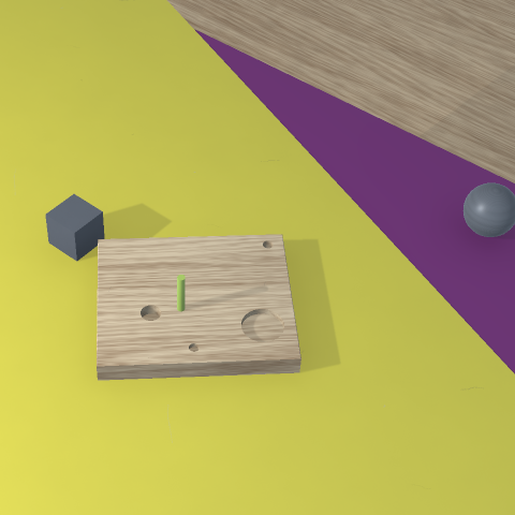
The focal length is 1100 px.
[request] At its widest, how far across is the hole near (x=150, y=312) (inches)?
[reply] 0.5 inches
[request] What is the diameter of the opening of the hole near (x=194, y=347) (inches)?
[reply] 0.3 inches
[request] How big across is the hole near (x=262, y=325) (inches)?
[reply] 1.1 inches
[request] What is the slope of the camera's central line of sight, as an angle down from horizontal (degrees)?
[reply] 46 deg
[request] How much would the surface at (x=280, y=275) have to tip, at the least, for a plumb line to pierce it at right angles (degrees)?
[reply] 0 deg
